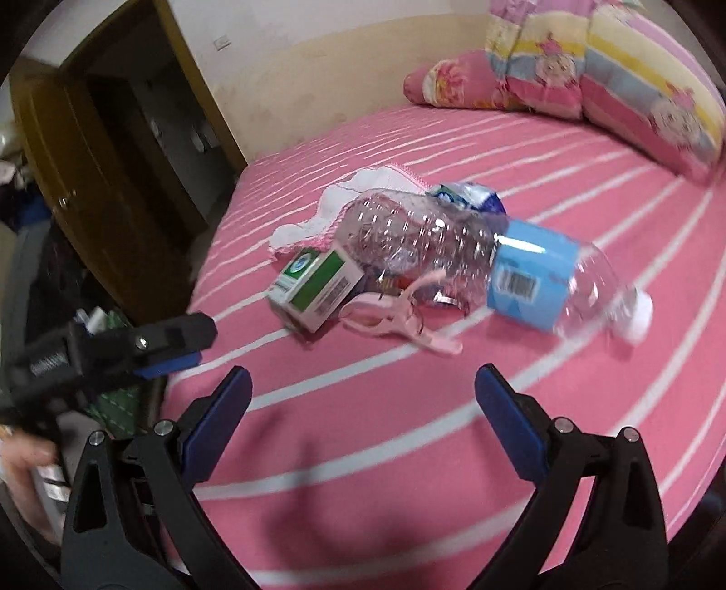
How far is the blue label from where the picture was taken? A rough figure will do. Not visible? Then just say 'missing'. 13 centimetres.
Find the pink clothes peg. Give the pixel, then the depth in cm. Not visible? Then just say 'missing'. (395, 318), 19 centimetres
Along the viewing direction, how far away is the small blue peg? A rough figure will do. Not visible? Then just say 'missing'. missing
